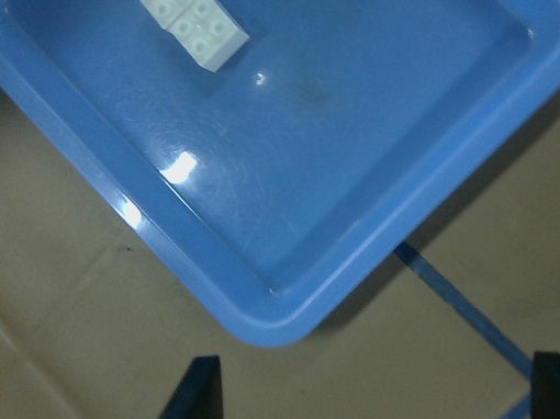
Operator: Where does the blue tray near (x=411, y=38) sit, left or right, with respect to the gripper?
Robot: right
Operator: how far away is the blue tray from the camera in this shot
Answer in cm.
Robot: 29.8
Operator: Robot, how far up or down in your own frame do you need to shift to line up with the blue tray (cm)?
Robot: 12.9 up
